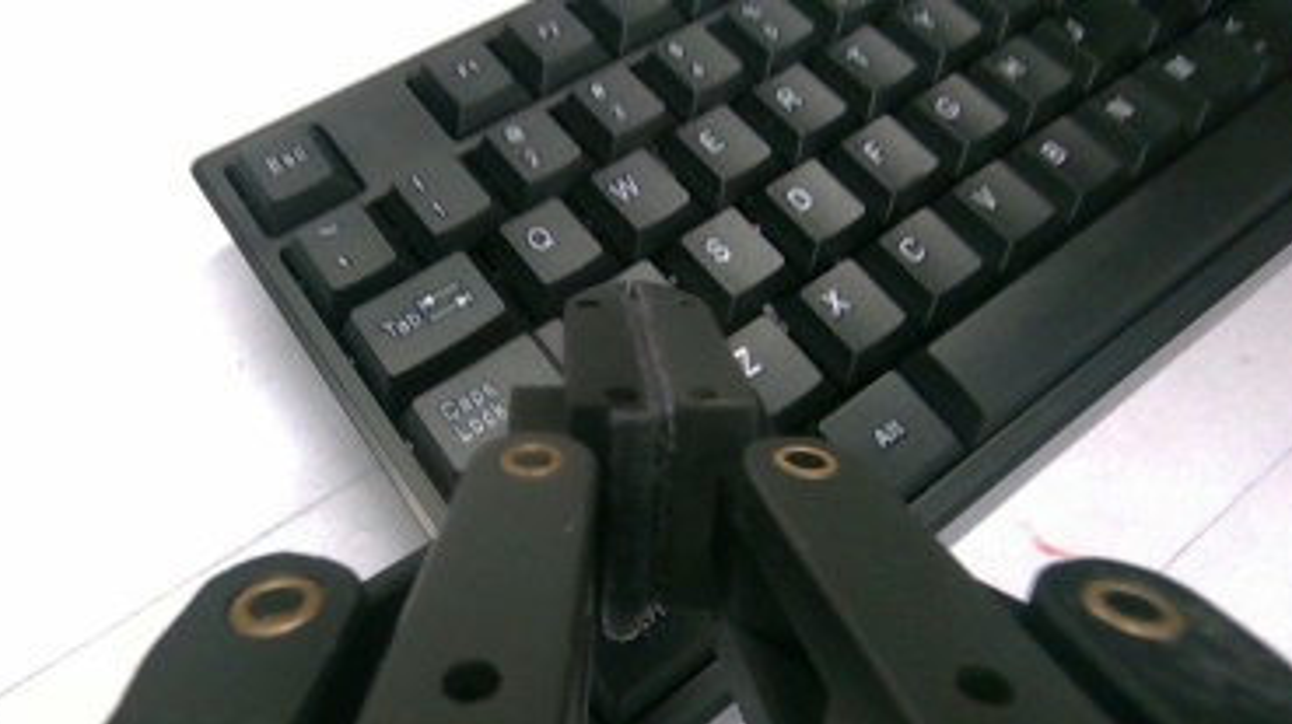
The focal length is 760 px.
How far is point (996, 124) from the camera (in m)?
0.139
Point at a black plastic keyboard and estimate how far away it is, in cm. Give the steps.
Location: (957, 187)
Opposite edges: (254, 267), (1262, 260)
Apparent size = √((1262 − 254)² + (267 − 260)²) = 1008 px
True size ≈ 17.8 cm
Distance from the camera = focal length × true size ÷ apparent size = 760 × 17.8 ÷ 1008 = 13.4 cm
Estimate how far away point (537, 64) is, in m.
0.143
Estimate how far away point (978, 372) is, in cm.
12.0
